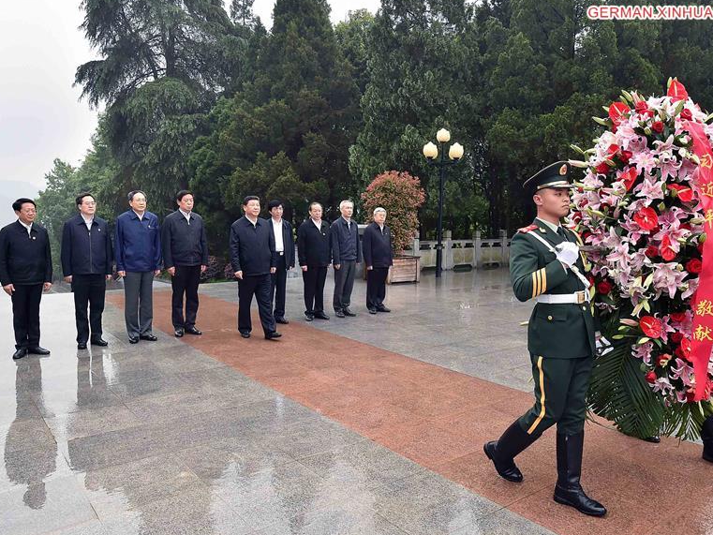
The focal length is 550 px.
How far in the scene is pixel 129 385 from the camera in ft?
16.4

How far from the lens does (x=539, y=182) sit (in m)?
2.91

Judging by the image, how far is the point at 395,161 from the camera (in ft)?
59.2

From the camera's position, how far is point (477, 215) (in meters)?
20.4

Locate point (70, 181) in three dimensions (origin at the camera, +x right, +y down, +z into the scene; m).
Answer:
(-25.08, -7.58, 49.38)

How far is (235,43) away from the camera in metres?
26.7

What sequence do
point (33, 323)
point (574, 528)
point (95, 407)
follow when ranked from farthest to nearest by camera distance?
point (33, 323)
point (95, 407)
point (574, 528)

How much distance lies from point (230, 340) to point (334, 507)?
4.29m

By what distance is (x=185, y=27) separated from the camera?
87.3ft

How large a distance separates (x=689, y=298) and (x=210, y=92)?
27627 mm

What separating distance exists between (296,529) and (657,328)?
215 cm

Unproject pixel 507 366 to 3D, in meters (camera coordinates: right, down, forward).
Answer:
(1.54, 1.01, 5.54)

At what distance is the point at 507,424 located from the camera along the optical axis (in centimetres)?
398

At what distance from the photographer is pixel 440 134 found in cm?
1403

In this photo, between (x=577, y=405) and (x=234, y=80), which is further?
(x=234, y=80)

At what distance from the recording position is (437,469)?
3255 mm

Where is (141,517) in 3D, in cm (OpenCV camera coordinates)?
(-106, 124, 277)

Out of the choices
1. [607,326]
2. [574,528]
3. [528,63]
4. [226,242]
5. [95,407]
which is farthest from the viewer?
[226,242]

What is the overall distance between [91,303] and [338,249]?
348cm

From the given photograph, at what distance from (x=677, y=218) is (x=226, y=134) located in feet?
67.8

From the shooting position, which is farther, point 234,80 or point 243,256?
point 234,80

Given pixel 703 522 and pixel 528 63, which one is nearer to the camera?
pixel 703 522

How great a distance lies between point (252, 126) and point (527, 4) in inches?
415
